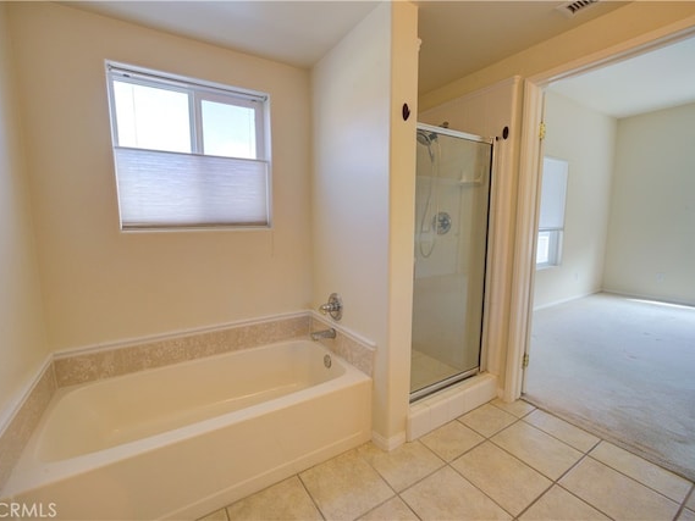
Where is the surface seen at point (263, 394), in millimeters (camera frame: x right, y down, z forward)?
(-604, 951, 2066)

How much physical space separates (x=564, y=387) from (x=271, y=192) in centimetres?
262

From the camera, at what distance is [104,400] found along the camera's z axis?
1.62m

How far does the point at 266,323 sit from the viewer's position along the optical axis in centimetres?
214

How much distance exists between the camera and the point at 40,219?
1.43m

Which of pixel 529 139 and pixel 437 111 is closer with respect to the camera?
pixel 529 139

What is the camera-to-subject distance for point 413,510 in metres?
1.31

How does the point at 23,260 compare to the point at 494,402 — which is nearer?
the point at 23,260

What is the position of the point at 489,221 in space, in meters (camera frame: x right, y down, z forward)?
(1.00, -0.28, 2.16)

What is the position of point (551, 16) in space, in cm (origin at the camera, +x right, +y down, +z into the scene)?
(106, -128, 161)

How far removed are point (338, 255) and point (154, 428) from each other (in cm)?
152

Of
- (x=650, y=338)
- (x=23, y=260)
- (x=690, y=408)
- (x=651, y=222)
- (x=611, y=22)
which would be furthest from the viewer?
(x=651, y=222)

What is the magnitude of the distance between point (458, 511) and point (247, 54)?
2746 mm

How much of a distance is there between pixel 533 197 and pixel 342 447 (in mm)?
1954

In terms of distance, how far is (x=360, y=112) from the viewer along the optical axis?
1653 millimetres

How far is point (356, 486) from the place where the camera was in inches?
56.2

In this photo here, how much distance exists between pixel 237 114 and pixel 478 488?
2575 mm

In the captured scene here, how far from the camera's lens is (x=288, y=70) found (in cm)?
205

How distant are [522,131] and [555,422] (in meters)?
1.86

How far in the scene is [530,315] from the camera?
7.00 feet

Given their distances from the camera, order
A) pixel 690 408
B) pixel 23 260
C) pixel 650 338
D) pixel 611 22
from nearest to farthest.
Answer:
pixel 23 260, pixel 611 22, pixel 690 408, pixel 650 338

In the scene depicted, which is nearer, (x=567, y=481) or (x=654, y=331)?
(x=567, y=481)

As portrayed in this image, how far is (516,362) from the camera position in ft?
6.94
